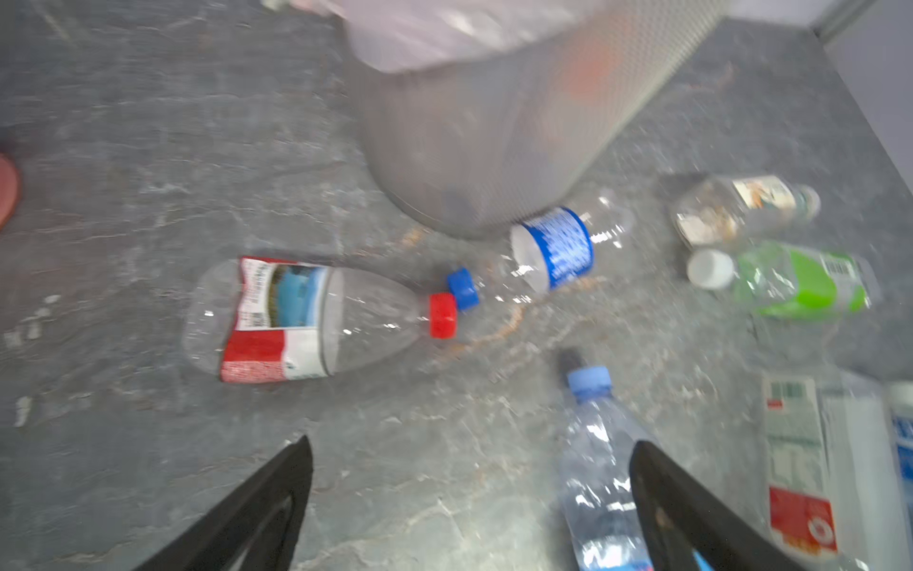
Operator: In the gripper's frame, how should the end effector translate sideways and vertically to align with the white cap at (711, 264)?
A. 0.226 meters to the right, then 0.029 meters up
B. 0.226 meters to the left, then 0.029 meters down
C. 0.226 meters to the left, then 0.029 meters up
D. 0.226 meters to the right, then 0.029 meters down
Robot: D.
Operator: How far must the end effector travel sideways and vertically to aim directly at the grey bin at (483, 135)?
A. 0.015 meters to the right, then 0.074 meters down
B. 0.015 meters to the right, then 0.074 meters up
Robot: B.
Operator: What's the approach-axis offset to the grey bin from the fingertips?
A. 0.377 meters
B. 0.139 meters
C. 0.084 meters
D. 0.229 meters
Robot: B.
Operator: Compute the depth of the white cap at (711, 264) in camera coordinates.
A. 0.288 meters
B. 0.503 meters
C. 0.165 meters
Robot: A.
